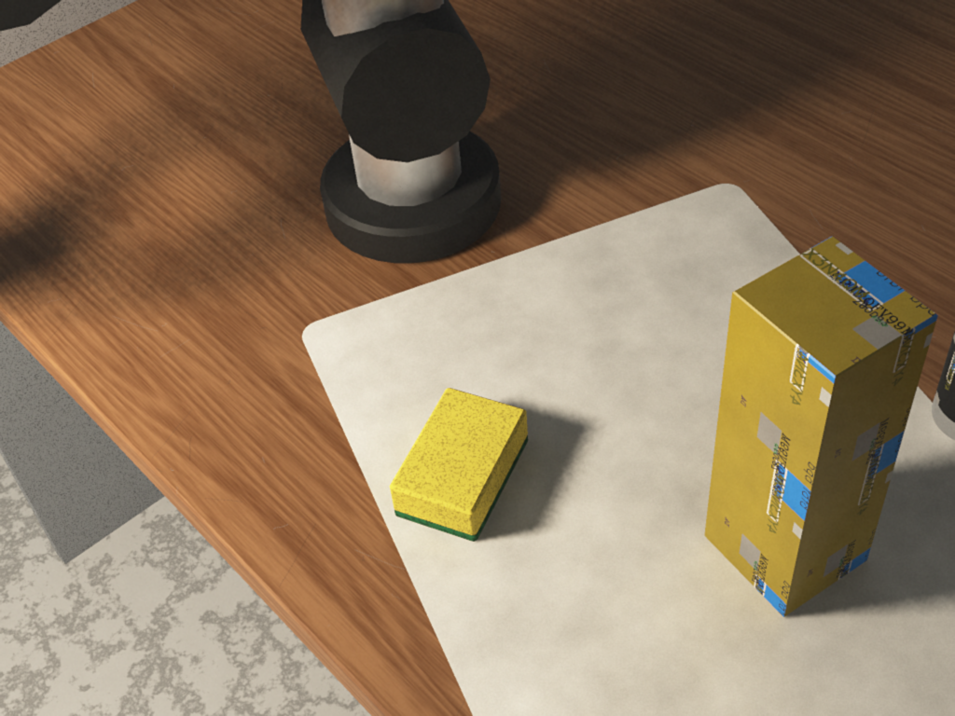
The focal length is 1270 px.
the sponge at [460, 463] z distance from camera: 78.4 centimetres
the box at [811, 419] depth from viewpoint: 61.0 centimetres
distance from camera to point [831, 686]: 70.3 centimetres
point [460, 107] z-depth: 87.4 centimetres
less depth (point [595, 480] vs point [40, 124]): point [595, 480]
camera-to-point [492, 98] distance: 108.5 centimetres
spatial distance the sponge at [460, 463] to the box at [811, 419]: 24.7 centimetres
